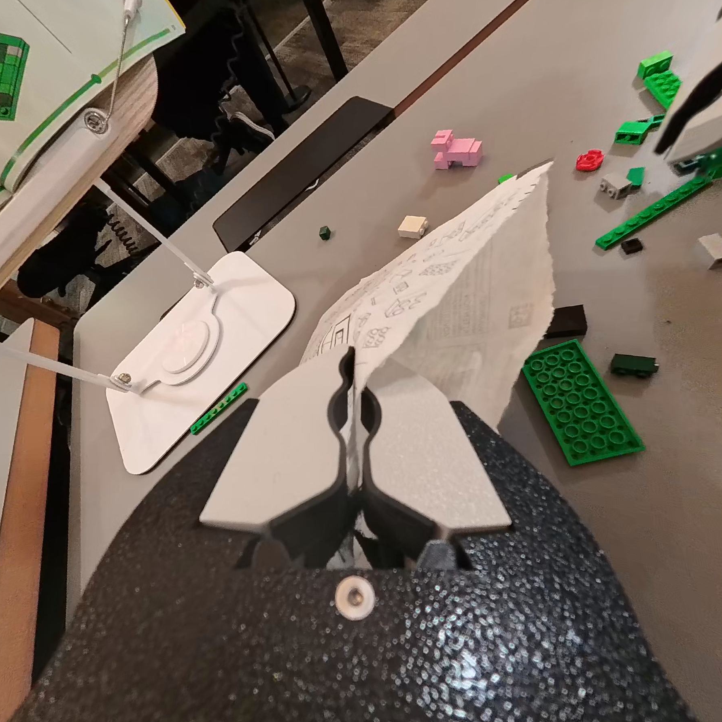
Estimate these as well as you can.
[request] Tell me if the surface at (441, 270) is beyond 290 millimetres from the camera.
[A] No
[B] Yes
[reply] A
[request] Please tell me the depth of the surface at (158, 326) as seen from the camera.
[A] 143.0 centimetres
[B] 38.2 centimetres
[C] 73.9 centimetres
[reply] B
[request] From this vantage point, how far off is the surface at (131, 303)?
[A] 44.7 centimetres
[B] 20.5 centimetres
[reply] A
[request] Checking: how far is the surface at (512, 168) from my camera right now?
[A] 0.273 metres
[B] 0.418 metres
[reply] A
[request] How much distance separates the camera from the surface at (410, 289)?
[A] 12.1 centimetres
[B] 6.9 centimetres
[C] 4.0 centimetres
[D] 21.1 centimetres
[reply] A
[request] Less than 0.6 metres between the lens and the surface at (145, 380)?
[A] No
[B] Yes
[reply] B
